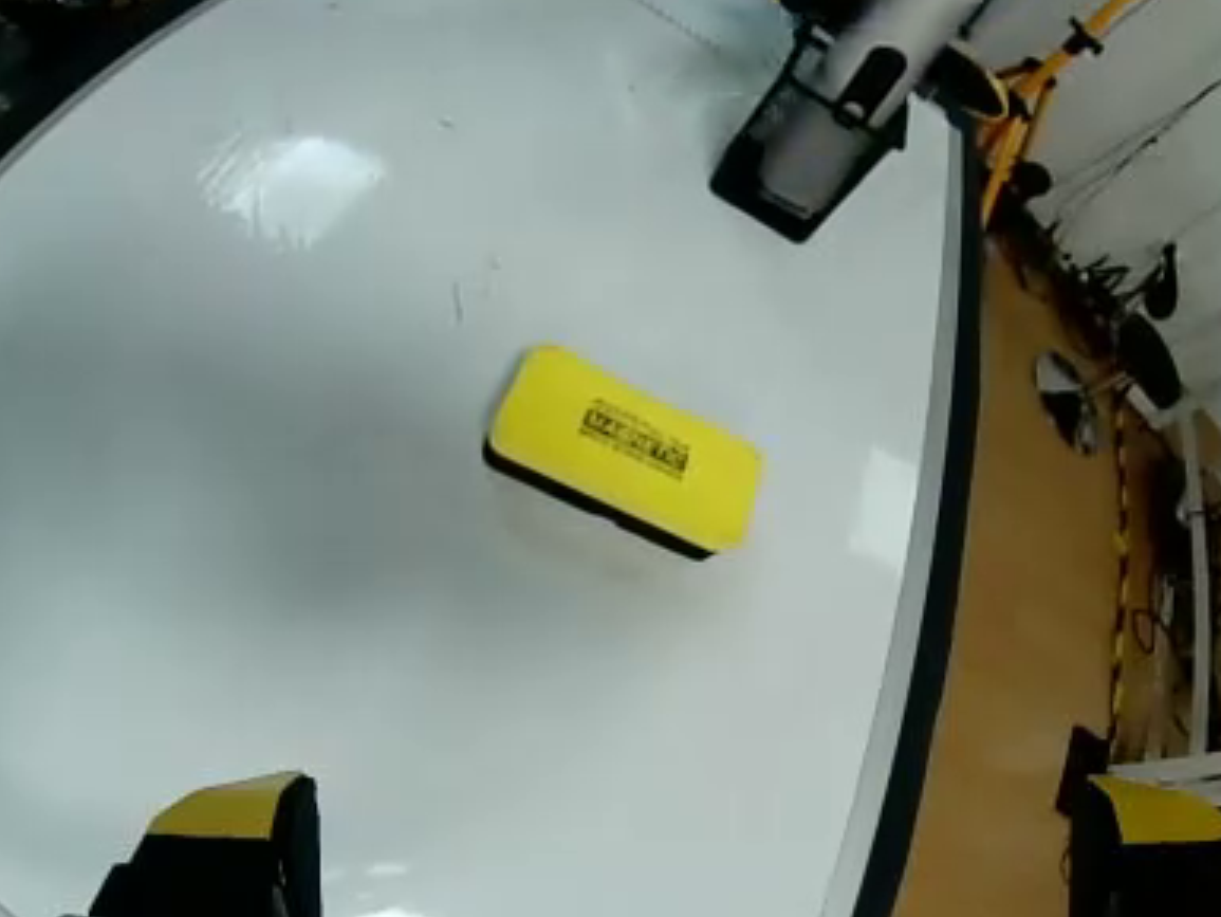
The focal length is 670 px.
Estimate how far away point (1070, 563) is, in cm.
168.8
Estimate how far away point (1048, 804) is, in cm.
135.9
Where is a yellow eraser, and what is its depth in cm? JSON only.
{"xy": [575, 436], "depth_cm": 25.4}
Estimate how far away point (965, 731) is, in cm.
132.0
